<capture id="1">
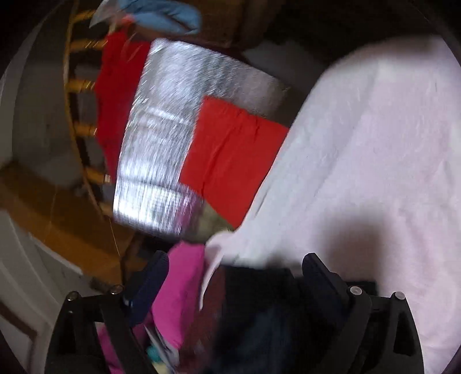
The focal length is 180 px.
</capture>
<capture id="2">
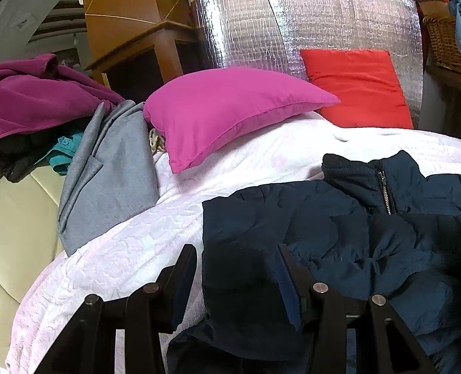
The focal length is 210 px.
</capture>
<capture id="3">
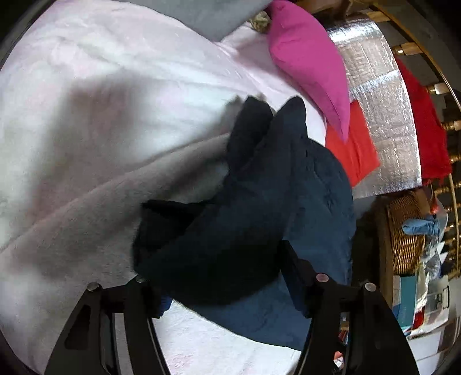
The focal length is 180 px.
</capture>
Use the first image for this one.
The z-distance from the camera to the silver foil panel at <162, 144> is 708 millimetres.
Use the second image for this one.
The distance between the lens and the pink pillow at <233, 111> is 341 millimetres.
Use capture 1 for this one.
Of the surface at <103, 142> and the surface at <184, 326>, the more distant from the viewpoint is the surface at <103, 142>.
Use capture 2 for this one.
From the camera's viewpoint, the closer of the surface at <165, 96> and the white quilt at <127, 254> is the white quilt at <127, 254>.
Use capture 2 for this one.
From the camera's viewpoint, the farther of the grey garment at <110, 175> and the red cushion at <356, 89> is the red cushion.
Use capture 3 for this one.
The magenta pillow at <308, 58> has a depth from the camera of 243 millimetres.
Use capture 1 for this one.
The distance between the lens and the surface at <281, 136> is 493 millimetres.
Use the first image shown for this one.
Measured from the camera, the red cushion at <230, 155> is 581 millimetres away.
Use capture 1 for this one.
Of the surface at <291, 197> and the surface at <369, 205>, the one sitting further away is the surface at <291, 197>.
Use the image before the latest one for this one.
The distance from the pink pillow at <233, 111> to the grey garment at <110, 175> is 298 millimetres.
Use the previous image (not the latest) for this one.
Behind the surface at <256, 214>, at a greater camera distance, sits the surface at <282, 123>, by 203 millimetres.
